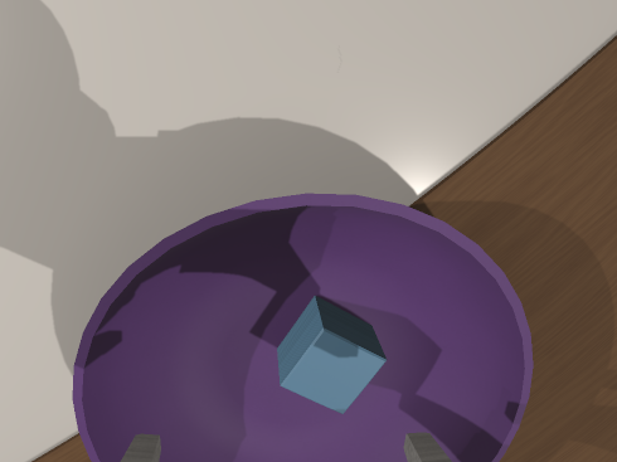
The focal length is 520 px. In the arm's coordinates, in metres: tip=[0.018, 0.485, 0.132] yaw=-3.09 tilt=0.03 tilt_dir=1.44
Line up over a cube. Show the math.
Cube: pixel (329, 355)
Spot straight below the gripper: (276, 336)
Gap right in the image ≈ 0.014 m
Gap up in the image ≈ 0.006 m, after correcting for the viewing angle (in raw pixels, the point is below the landing spot)
Image right, in the arm's axes = (cos(yaw), sin(yaw)) = (cos(-3.09), sin(-3.09)) = (-0.999, -0.052)
Image up, in the arm's axes = (-sin(yaw), cos(yaw)) = (0.052, -0.999)
Move = gap right × image right + gap up × image up = 0.014 × (-0.999, -0.052) + 0.006 × (0.052, -0.999) = (-0.014, -0.007) m
Goal = tip + move = (0.018, 0.485) + (-0.014, -0.007) = (0.004, 0.478) m
Length of the move = √((-0.014)² + (-0.007)²) = 0.016 m
Lined up already (within 0.02 m)? 0.016 < 0.02, so yes
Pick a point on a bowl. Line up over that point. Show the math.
Bowl: pixel (231, 324)
Spot straight below the gripper: (276, 336)
Gap right in the image ≈ -0.015 m
Gap up in the image ≈ 0.004 m
Image right, in the arm's axes = (cos(yaw), sin(yaw)) = (cos(-3.09), sin(-3.09)) = (-0.999, -0.052)
Image up, in the arm's axes = (-sin(yaw), cos(yaw)) = (0.052, -0.999)
Move = gap right × image right + gap up × image up = -0.015 × (-0.999, -0.052) + 0.004 × (0.052, -0.999) = (0.015, -0.003) m
Goal = tip + move = (0.018, 0.485) + (0.015, -0.003) = (0.033, 0.482) m
Length of the move = √(0.015² + (-0.003)²) = 0.015 m
Lined up already (within 0.02 m)? 0.015 < 0.02, so yes
